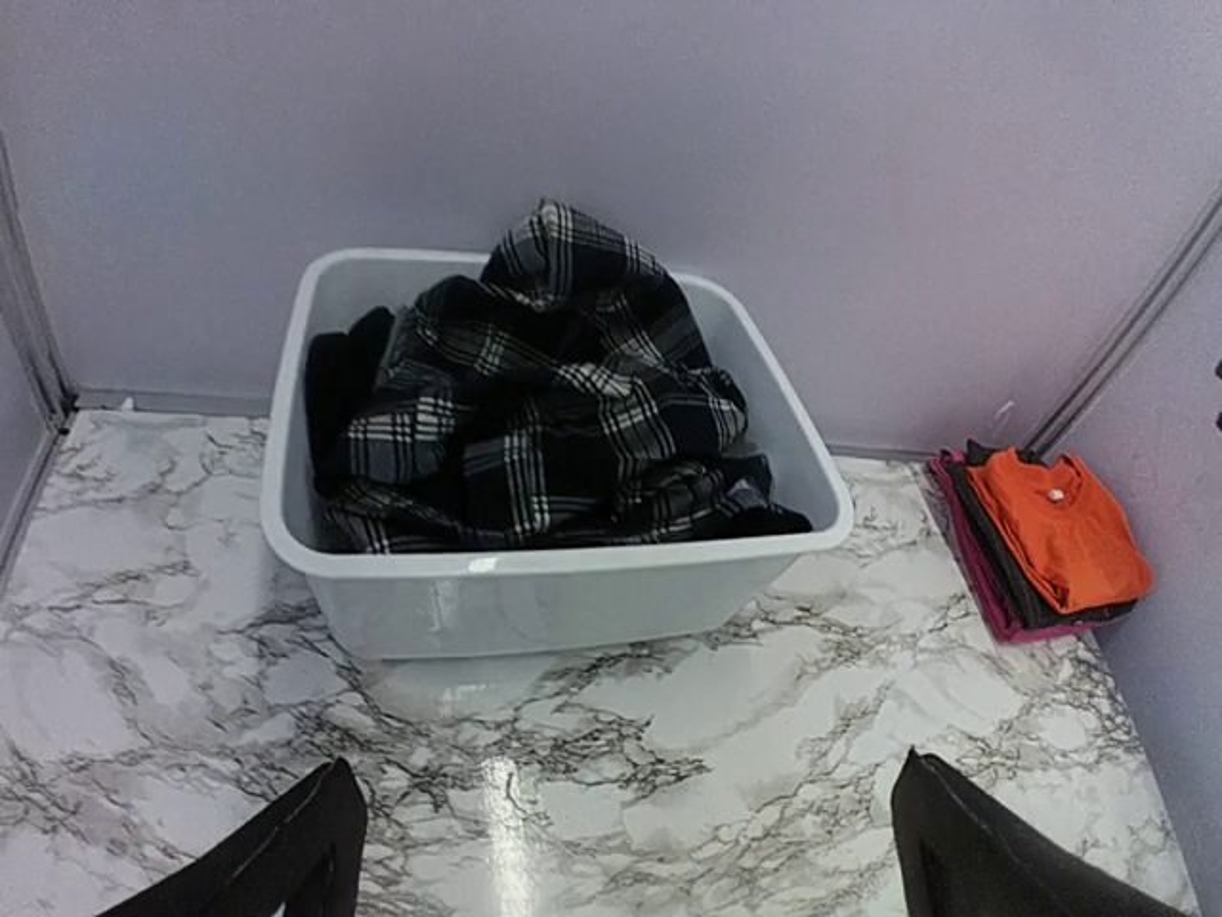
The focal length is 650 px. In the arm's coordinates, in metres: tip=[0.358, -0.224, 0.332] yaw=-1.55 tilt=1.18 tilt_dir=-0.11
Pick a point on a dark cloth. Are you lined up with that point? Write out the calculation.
Dark cloth: at (548, 409)
Where the gripper would land, going straight down: (477, 904)
Gap right in the image ~ 0.004 m
Gap up in the image ~ 0.282 m
Image right, in the arm's axes = (cos(yaw), sin(yaw)) = (cos(-1.55), sin(-1.55)) = (0.021, -1.000)
Image up, in the arm's axes = (-sin(yaw), cos(yaw)) = (1.000, 0.021)
Move = gap right * image right + gap up * image up = 0.004 * (0.021, -1.000) + 0.282 * (1.000, 0.021) = (0.282, 0.002) m
Goal = tip + move = (0.358, -0.224) + (0.282, 0.002) = (0.640, -0.222) m
Distance to move = sqrt(0.282**2 + 0.002**2) = 0.282 m
Lined up (within 0.02 m)? 0.282 >= 0.02, so no
